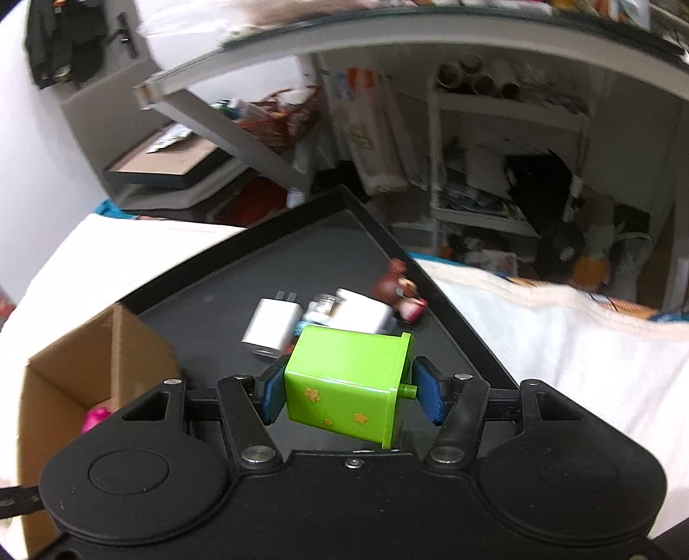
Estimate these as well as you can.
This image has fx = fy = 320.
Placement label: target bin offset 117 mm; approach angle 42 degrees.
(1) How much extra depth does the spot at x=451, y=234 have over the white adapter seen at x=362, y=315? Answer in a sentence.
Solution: The spot at x=451, y=234 sits deeper in the scene than the white adapter seen at x=362, y=315, by 0.577m.
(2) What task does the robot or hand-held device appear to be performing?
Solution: It appears to be picking up or moving a small object over a tray.
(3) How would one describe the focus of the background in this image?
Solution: Slightly soft and grainy
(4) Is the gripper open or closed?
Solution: The gripper is closed around a green object.
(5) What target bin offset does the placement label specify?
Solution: The label specifies a target bin offset of 117 mm.
